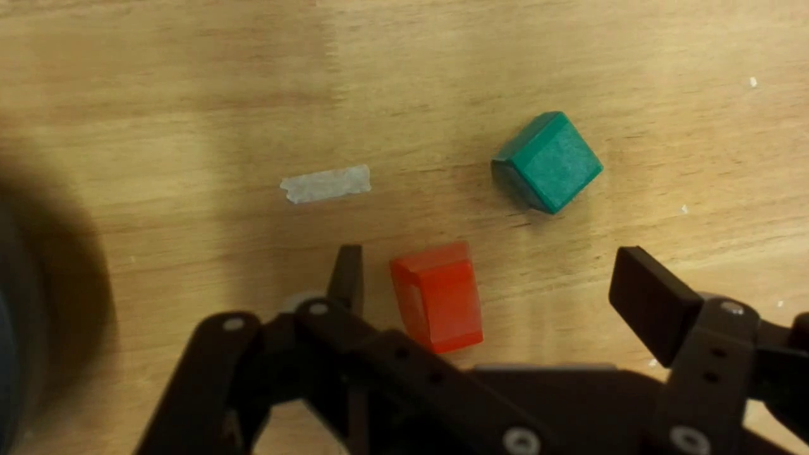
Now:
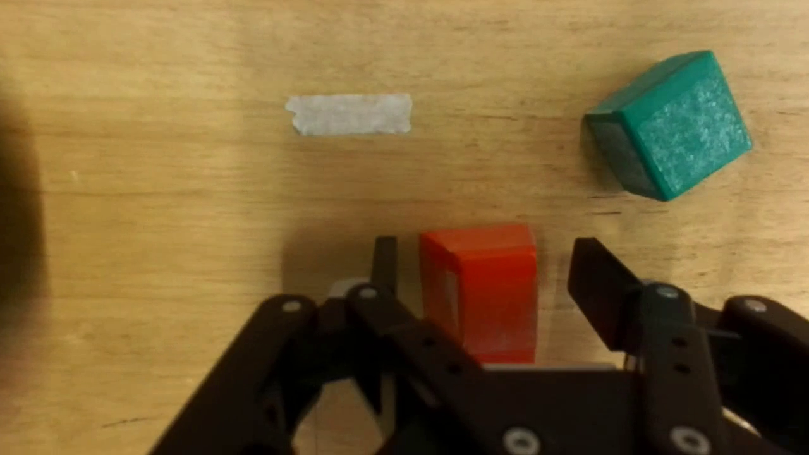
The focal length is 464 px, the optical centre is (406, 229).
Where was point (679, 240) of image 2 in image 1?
[576, 236]
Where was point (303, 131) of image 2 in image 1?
[295, 201]
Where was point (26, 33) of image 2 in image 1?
[88, 164]
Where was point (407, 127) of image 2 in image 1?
[369, 187]
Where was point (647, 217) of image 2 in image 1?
[551, 223]
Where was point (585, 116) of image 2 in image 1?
[492, 161]
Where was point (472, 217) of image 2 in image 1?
[426, 243]
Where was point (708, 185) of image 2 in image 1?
[589, 194]
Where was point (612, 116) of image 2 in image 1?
[506, 162]
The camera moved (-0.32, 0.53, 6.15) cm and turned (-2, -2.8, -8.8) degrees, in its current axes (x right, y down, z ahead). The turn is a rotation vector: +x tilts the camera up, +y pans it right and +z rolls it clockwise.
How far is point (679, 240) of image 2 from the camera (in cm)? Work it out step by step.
Match in image 1: (576, 236)
Lens distortion: small
Corrected for the turn = (576, 236) rotated by (2, 2.8, 8.8) degrees = (600, 248)
Parallax in x = 600 − 679 = -79 px
Pixels from centre = 600 − 406 = 194 px
Depth = (focal length × move right − pixels from centre × move ahead) / parallax = (464 × (-0.32) − 194 × 6.15) / (-79) = (-148.48 − 1193.1) / (-79) = -1341.58 / (-79) = 17.0 cm
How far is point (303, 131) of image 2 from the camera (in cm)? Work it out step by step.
Match in image 1: (295, 201)
Lens distortion: small
Corrected for the turn = (295, 201) rotated by (2, 2.8, 8.8) degrees = (325, 170)
Parallax in y = 170 − 131 = 39 px
Pixels from centre = 170 − 229 = -59 px
Depth = (focal length × move down − pixels from centre × move ahead) / parallax = (464 × 0.53 − (-59) × 6.15) / 39 = (245.92 − (-362.85)) / 39 = 608.77 / 39 = 15.6 cm
